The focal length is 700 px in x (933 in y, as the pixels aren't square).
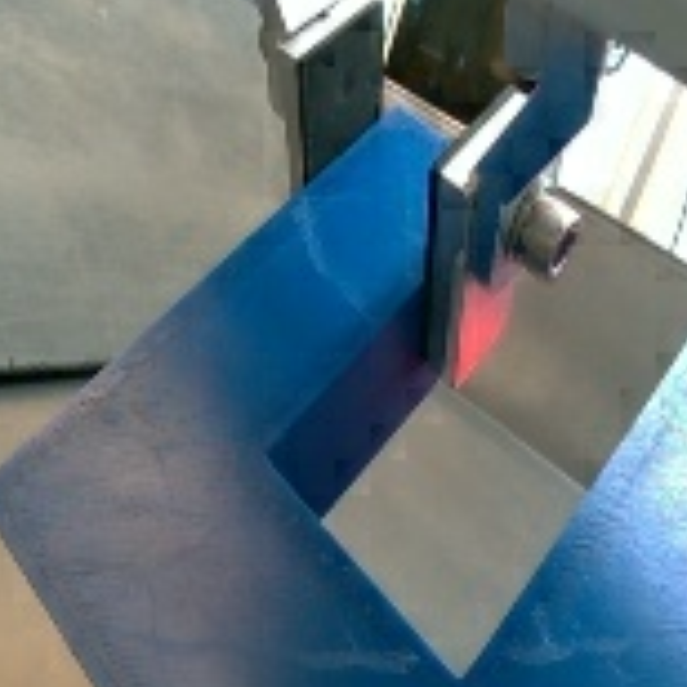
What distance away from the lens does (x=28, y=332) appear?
0.965 feet

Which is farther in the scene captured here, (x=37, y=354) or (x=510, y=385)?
(x=510, y=385)

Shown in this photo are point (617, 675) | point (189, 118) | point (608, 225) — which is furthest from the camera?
point (608, 225)

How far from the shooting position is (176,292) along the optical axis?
0.377 metres

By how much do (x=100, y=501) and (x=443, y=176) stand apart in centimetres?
6.5

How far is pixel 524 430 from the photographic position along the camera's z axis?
1.786 ft

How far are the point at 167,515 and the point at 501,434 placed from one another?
0.460 metres

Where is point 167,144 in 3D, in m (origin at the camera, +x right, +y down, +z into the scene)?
(-0.099, -0.083, 0.402)

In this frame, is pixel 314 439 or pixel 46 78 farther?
pixel 46 78

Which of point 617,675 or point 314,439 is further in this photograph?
point 314,439

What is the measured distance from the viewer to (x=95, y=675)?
0.093 metres

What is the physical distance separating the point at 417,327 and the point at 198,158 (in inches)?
12.53

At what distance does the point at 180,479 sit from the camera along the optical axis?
0.107 metres

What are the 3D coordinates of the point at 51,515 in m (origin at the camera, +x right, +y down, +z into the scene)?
(-0.044, 0.020, 0.105)

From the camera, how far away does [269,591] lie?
97 millimetres

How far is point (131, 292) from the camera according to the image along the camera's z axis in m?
0.350

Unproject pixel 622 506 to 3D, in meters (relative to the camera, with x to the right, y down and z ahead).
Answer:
(0.041, 0.018, 0.101)

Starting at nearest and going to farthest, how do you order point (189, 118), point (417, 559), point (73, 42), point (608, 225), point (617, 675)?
point (617, 675)
point (417, 559)
point (73, 42)
point (189, 118)
point (608, 225)

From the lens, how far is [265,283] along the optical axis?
0.414 ft

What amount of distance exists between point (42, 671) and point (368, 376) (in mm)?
121

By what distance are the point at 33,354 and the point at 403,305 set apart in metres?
0.219

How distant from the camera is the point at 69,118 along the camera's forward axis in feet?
1.134
